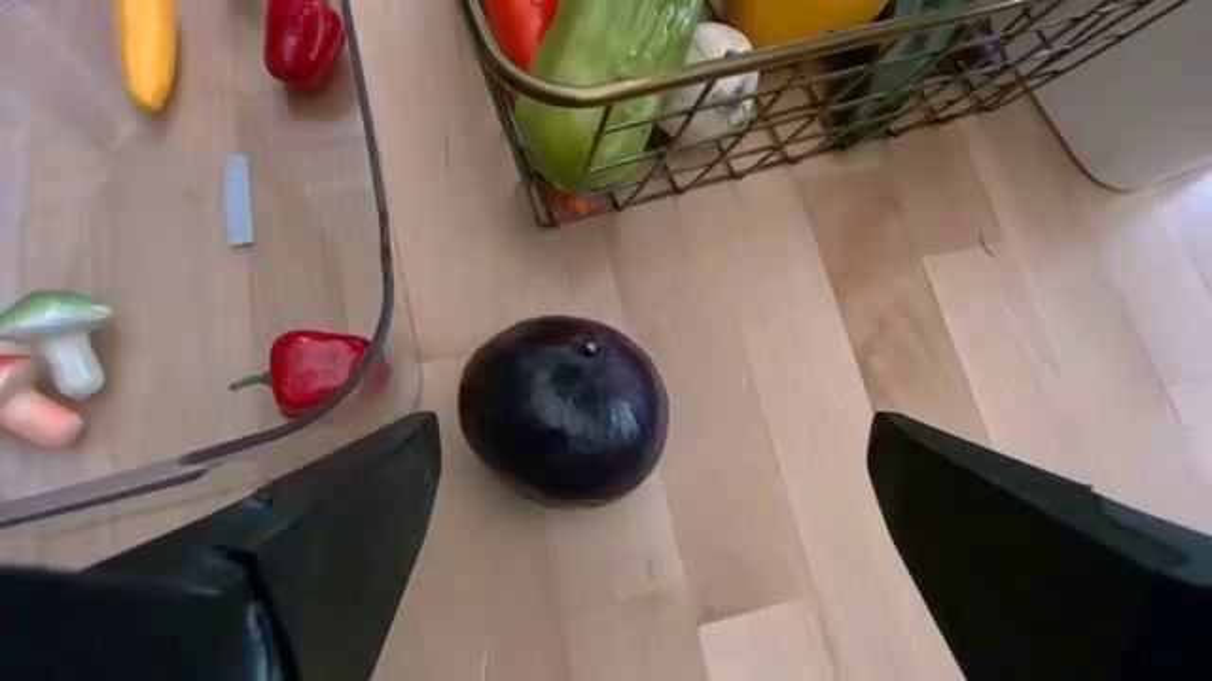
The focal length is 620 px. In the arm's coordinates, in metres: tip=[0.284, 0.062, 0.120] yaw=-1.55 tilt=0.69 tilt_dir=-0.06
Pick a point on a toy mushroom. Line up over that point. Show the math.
Toy mushroom: pixel (57, 337)
Where the gripper would land: (620, 492)
Gap right in the image ~ -0.186 m
Gap up in the image ~ 0.049 m
Image right, in the arm's axes = (cos(yaw), sin(yaw)) = (cos(-1.55), sin(-1.55)) = (0.021, -1.000)
Image up, in the arm's axes = (-sin(yaw), cos(yaw)) = (1.000, 0.021)
Move = gap right * image right + gap up * image up = -0.186 * (0.021, -1.000) + 0.049 * (1.000, 0.021) = (0.045, 0.187) m
Target = tip + move = (0.284, 0.062) + (0.045, 0.187) = (0.329, 0.249) m
Length of the move = sqrt(0.045**2 + 0.187**2) = 0.192 m
Lined up already (within 0.02 m)? 0.192 >= 0.02, so no
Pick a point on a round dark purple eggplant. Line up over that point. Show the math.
Round dark purple eggplant: pixel (563, 405)
Where the gripper would land: (620, 492)
Gap right in the image ~ -0.018 m
Gap up in the image ~ 0.024 m
Image right, in the arm's axes = (cos(yaw), sin(yaw)) = (cos(-1.55), sin(-1.55)) = (0.021, -1.000)
Image up, in the arm's axes = (-sin(yaw), cos(yaw)) = (1.000, 0.021)
Move = gap right * image right + gap up * image up = -0.018 * (0.021, -1.000) + 0.024 * (1.000, 0.021) = (0.024, 0.019) m
Target = tip + move = (0.284, 0.062) + (0.024, 0.019) = (0.308, 0.081) m
Length of the move = sqrt(0.024**2 + 0.019**2) = 0.031 m
Lined up already (within 0.02 m)? 0.031 >= 0.02, so no
